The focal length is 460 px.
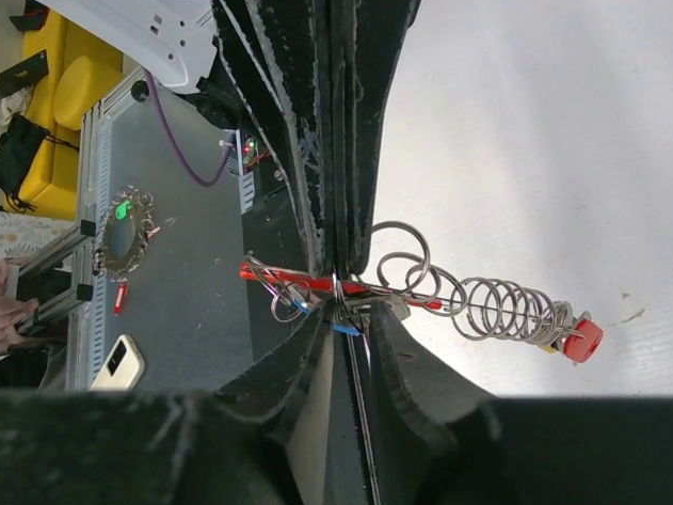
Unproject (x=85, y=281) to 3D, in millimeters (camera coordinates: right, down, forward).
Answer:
(-447, 52, 836)

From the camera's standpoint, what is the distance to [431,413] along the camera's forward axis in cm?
6.5

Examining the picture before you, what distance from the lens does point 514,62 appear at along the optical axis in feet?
1.43

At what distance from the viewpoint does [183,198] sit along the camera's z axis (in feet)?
2.34

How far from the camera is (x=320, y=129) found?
99 mm

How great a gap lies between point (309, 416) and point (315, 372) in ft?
0.04

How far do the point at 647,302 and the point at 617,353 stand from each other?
44 millimetres

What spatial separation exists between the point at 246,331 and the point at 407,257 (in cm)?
23.5

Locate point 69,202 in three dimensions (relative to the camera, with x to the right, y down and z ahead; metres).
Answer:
(-1.320, -0.248, 2.323)

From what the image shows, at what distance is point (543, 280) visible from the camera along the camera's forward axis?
1.230ft

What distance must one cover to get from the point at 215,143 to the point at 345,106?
2.088ft

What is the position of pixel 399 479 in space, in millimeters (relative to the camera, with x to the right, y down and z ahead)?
(9, 34, 68)

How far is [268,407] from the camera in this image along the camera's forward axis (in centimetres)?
6.9

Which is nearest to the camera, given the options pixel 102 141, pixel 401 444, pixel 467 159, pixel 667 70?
pixel 401 444

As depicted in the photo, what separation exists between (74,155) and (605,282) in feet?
8.41

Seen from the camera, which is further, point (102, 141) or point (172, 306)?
point (102, 141)

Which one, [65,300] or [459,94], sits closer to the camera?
[459,94]

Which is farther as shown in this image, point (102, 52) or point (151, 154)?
point (102, 52)

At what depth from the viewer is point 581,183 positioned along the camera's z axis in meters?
0.37

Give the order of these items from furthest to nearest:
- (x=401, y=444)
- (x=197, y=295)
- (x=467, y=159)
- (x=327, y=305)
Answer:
(x=197, y=295) → (x=467, y=159) → (x=327, y=305) → (x=401, y=444)

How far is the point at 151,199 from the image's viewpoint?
2.516 ft

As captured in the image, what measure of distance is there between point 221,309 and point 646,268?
1.553ft

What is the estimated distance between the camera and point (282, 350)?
10.1 cm
